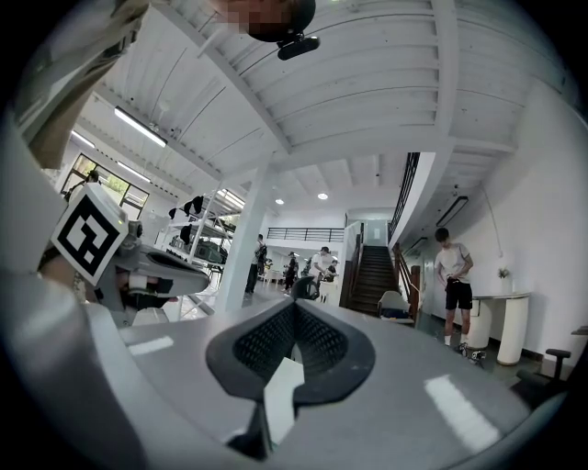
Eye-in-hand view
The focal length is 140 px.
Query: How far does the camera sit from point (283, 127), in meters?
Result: 1.600 meters
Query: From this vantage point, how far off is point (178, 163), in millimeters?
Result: 2566 millimeters
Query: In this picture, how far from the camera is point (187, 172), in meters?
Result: 2.887 meters
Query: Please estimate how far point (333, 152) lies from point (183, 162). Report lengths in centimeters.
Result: 336.7 centimeters
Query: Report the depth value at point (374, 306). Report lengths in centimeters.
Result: 275.6 centimeters
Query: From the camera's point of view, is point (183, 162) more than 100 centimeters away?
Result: yes
